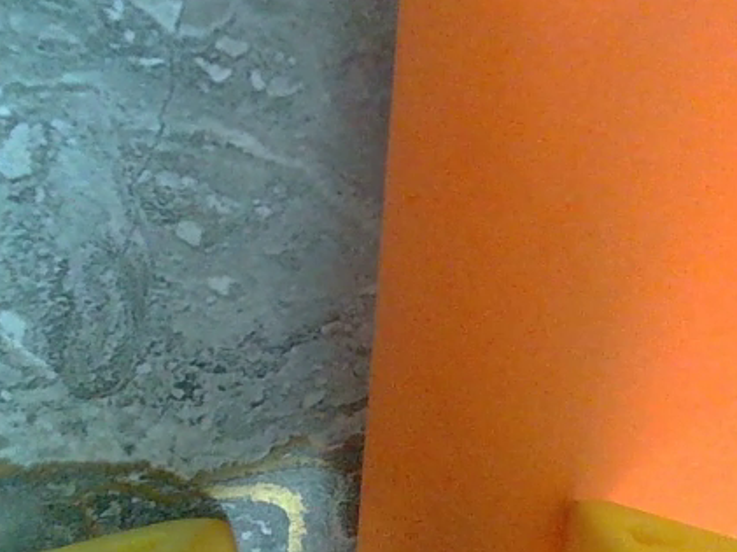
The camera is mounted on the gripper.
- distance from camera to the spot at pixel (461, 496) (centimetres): 8.6
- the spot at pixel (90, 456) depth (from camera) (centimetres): 8.0
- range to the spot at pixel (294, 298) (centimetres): 8.0
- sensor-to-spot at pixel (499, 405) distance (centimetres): 8.2
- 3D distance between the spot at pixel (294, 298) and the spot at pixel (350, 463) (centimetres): 2.5
